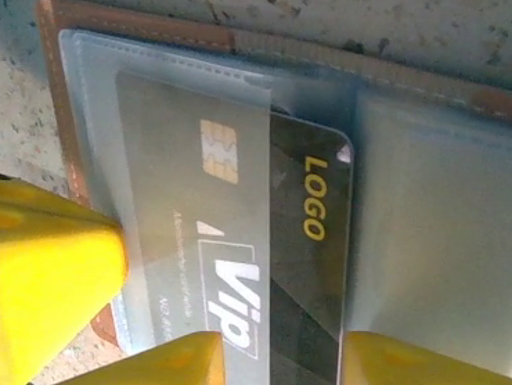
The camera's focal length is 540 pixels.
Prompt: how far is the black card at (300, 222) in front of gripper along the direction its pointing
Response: 1.0 cm.

